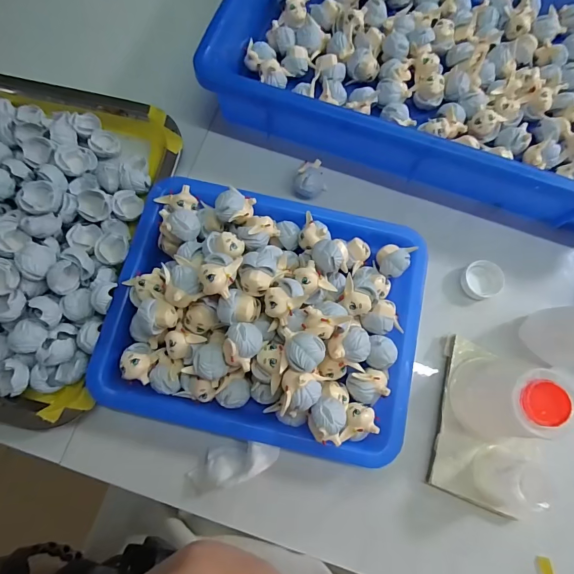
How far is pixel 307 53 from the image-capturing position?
1.091 feet

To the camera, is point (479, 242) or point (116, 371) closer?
point (116, 371)

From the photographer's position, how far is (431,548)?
250 millimetres

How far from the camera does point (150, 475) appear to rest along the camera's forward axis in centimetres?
26.0

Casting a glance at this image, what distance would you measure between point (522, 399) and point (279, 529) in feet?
0.594

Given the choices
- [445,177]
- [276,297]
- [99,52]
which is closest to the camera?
[276,297]

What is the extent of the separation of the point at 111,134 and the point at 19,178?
79 millimetres

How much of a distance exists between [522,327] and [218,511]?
26.5 cm

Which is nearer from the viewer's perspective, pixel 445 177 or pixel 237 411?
pixel 237 411

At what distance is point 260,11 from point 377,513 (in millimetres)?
431

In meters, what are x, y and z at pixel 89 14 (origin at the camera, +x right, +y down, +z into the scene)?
(-0.195, -0.269, 0.362)

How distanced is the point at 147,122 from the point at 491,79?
1.004 ft

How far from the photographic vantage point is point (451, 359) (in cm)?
27.6

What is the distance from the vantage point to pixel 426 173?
0.965ft

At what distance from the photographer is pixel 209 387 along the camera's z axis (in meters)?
0.249

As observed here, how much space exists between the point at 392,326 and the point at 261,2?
315mm

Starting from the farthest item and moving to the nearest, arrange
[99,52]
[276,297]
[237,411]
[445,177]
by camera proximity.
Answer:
[99,52]
[445,177]
[237,411]
[276,297]

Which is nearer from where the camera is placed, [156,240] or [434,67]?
[156,240]

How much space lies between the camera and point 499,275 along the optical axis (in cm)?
29.2

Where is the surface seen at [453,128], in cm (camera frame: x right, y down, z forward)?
(14.2, -13.5, 31.1)

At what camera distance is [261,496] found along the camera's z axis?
26.0 cm

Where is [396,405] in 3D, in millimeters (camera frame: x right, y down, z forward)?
(75, 81, 251)

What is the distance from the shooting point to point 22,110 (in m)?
0.313
